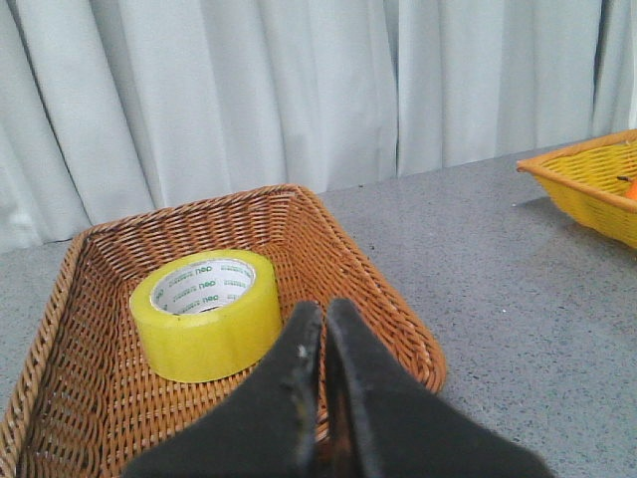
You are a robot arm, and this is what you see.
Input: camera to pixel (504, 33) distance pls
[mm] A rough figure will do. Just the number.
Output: 673
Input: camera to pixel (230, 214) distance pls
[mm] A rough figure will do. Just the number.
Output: 521
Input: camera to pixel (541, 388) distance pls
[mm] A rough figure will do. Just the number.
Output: 334
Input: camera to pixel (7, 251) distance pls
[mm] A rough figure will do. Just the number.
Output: 607
